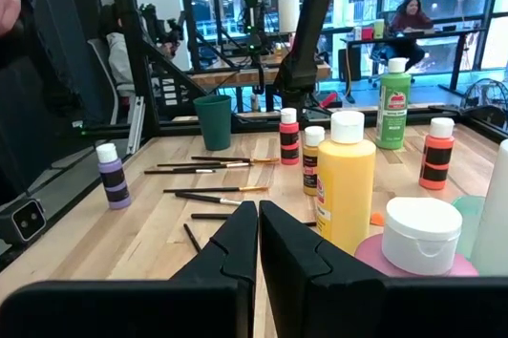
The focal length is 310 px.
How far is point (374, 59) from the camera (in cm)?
377.4
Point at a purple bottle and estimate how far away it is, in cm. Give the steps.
Location: (111, 164)
Edge pixels: (104, 145), (121, 207)
Size in the image = sqrt((121 - 104)**2 + (207 - 145)**2) = 64 px
Actual size ~ 10.1 cm
Depth = focal length * actual size / size in the image = 310 * 10.1 / 64 = 48.9 cm
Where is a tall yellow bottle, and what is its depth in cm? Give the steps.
Location: (346, 153)
Edge pixels: (318, 180), (372, 184)
Size in the image = sqrt((372 - 318)**2 + (184 - 180)**2) = 54 px
Actual size ~ 4.6 cm
Depth = focal length * actual size / size in the image = 310 * 4.6 / 54 = 26.4 cm
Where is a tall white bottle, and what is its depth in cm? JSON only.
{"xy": [505, 255], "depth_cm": 25.1}
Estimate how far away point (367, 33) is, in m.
3.611
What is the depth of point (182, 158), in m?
0.648
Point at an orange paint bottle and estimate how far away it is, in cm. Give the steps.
Location: (439, 138)
Edge pixels: (430, 189), (444, 118)
Size in the image = sqrt((444 - 430)**2 + (189 - 118)**2) = 72 px
Actual size ~ 10.4 cm
Depth = focal length * actual size / size in the image = 310 * 10.4 / 72 = 44.8 cm
